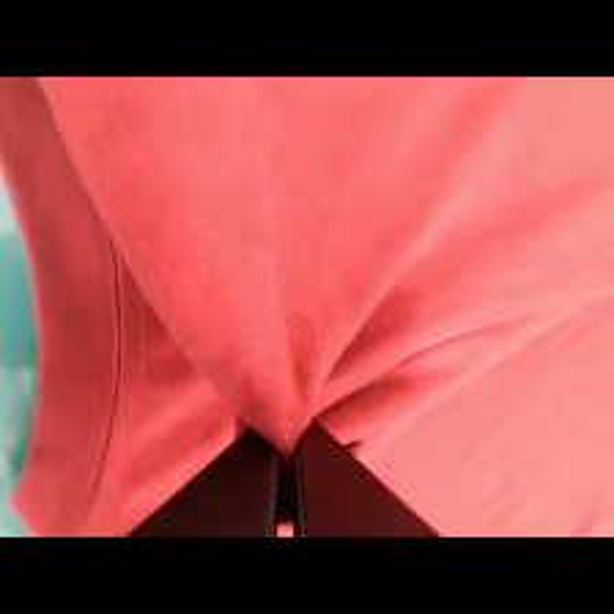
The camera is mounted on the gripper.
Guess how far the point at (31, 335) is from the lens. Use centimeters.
18.4 cm
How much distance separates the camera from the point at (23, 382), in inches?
7.4 in
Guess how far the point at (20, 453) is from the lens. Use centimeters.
19.6 cm
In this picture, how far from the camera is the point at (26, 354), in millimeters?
186 mm
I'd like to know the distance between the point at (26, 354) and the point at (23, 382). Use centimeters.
0.9 cm
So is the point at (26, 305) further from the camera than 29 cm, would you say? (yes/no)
no
